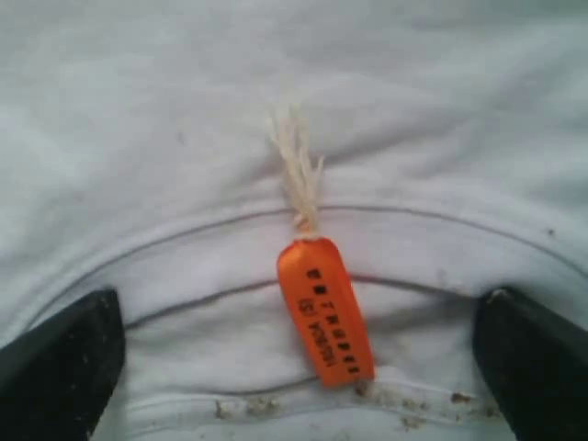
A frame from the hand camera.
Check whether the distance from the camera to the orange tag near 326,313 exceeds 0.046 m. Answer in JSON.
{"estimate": true}
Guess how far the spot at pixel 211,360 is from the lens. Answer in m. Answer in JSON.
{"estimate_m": 0.120}
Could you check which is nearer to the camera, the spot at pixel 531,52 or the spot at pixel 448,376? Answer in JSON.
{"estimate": "spot at pixel 531,52"}
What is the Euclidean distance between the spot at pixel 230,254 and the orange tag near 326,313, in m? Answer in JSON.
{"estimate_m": 0.028}
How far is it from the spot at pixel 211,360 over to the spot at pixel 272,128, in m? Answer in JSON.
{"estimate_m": 0.063}
